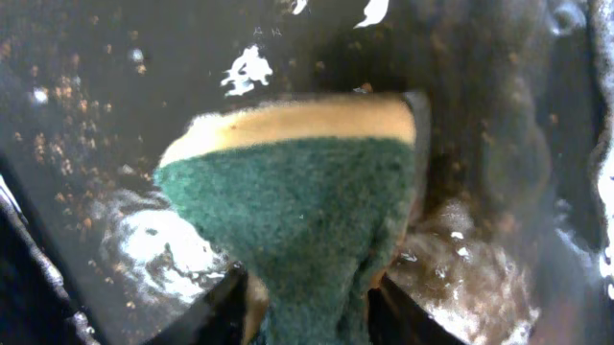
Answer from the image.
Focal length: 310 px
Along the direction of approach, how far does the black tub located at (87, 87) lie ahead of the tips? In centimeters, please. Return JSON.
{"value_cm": 2.0}

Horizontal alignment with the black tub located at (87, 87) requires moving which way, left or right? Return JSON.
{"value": "left"}

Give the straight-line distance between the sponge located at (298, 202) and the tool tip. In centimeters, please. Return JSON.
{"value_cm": 3.9}

